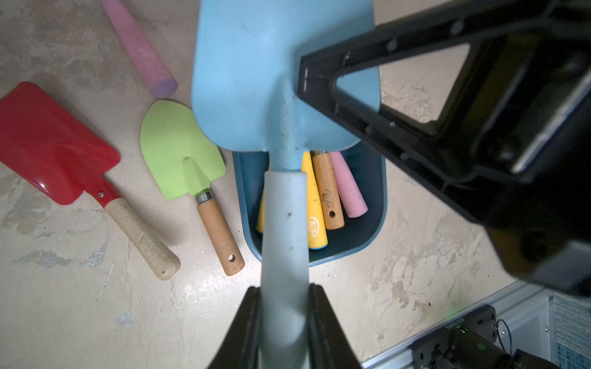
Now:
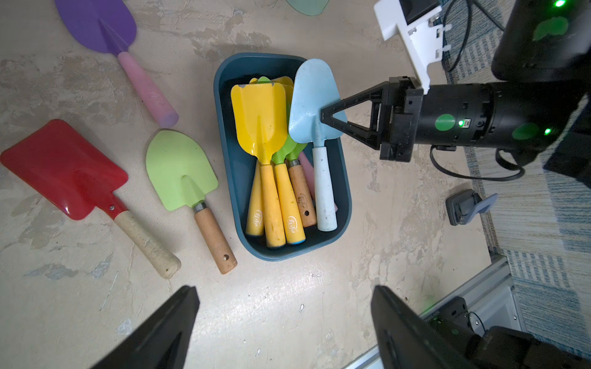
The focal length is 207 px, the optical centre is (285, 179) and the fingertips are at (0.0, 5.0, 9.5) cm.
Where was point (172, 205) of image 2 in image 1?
[171, 193]
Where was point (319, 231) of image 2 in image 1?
[344, 235]
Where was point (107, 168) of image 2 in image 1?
[94, 145]
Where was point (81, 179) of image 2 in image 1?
[64, 158]
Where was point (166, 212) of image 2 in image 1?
[165, 200]
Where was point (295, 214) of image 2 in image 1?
[317, 215]
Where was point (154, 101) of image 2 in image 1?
[145, 62]
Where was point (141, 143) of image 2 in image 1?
[134, 116]
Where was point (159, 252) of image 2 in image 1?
[154, 251]
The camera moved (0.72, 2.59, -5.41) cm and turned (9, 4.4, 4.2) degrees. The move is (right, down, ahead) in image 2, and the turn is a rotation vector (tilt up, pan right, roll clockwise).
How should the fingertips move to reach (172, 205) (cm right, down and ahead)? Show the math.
In image 1: (171, 193)
Lens distortion: small
Without the rotation = (171, 193) rotated by (-9, -4.4, -4.2) degrees = (148, 237)
Parallax in y = 237 − 205 = 32 px
Pixels from centre = 237 − 179 = 58 px
Depth = (focal length × move down − pixels from centre × move ahead) ÷ parallax = (207 × 2.59 − 58 × (-5.41)) ÷ 32 = (536.13 − (-313.78)) ÷ 32 = 849.91 ÷ 32 = 26.6 cm
Right of the camera ≈ -14.6 cm
Down from the camera ≈ 3.2 cm
From the fingertips = (right, down, depth) − fingertips = (-14.6, 3.2, 26.6) − (0.0, 5.0, 9.5) = (-14.6, -1.8, 17.1) cm
Would closing now pinch that exact spot? no
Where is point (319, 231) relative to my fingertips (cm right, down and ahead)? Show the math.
In image 1: (344, 235)
Lens distortion: small
Without the rotation = (344, 235) rotated by (-9, -4.4, -4.2) degrees = (335, 266)
Parallax in y = 266 − 231 = 35 px
Pixels from centre = 266 − 179 = 87 px
Depth = (focal length × move down − pixels from centre × move ahead) ÷ parallax = (207 × 2.59 − 87 × (-5.41)) ÷ 35 = (536.13 − (-470.67)) ÷ 35 = 1006.8 ÷ 35 = 28.8 cm
Right of the camera ≈ 4.7 cm
Down from the camera ≈ 6.9 cm
From the fingertips = (right, down, depth) − fingertips = (4.7, 6.9, 28.8) − (0.0, 5.0, 9.5) = (4.7, 1.9, 19.3) cm
Would closing now pinch that exact spot? no
